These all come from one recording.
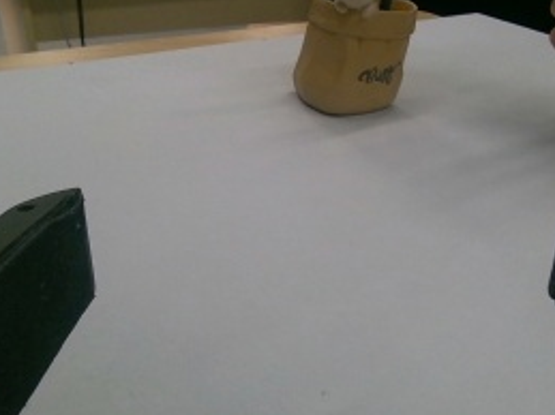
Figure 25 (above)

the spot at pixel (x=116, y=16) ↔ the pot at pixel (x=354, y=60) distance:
1448 mm
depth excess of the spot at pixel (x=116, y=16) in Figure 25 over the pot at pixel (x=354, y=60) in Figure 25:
1207 mm
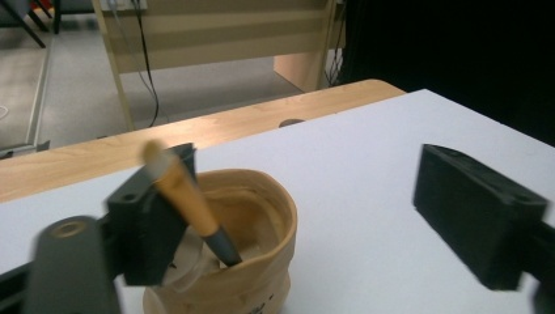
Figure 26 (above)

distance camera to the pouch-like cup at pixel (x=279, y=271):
138 mm
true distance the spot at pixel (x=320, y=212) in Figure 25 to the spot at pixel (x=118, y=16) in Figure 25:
1545 mm
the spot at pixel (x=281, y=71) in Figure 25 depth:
419 mm
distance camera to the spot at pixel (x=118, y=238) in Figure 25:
217 mm
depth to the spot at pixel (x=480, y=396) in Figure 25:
169 mm
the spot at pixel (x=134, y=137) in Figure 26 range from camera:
349 mm
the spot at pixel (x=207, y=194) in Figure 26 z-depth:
166 mm
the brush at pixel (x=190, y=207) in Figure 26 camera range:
75 mm
